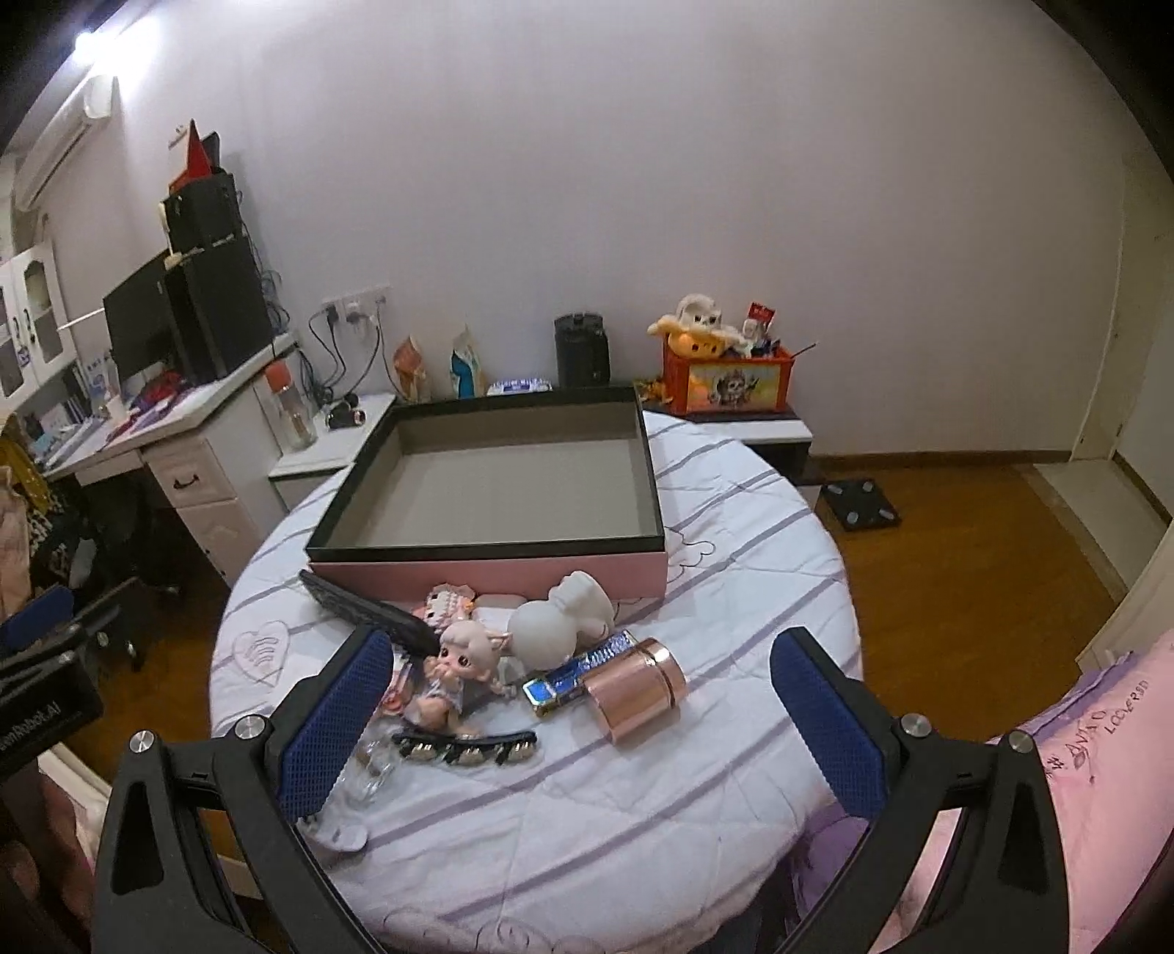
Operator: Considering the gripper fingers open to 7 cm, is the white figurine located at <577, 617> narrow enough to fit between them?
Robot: Yes
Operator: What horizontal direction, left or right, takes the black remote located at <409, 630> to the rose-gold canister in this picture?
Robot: right
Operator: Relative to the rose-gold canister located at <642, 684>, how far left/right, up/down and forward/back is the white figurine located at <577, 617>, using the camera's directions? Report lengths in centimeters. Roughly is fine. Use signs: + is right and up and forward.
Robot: (-4, 3, 4)
